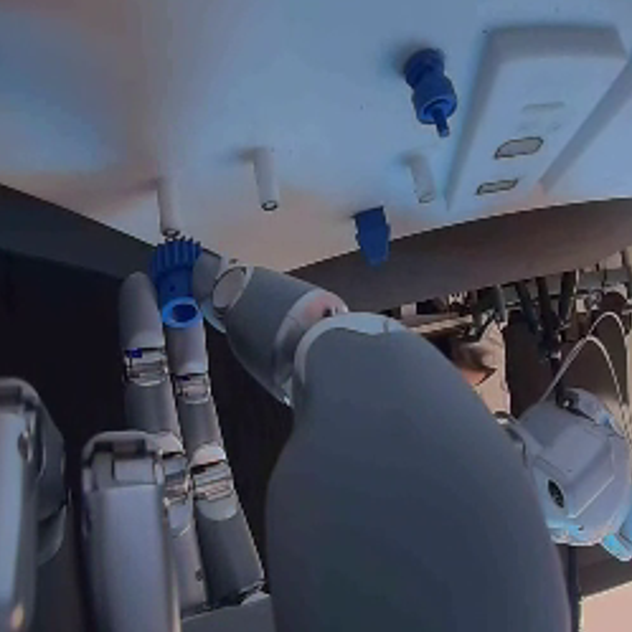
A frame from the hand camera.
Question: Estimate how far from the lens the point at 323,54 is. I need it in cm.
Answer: I'd say 9.9 cm.

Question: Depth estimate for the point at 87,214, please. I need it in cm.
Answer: About 13.5 cm.

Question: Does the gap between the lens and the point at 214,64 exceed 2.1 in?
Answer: yep

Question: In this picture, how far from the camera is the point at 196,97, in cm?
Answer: 10.1 cm.

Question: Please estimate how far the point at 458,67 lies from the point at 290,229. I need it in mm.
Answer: approx 128 mm

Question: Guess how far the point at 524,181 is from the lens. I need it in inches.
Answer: Approximately 7.2 in.

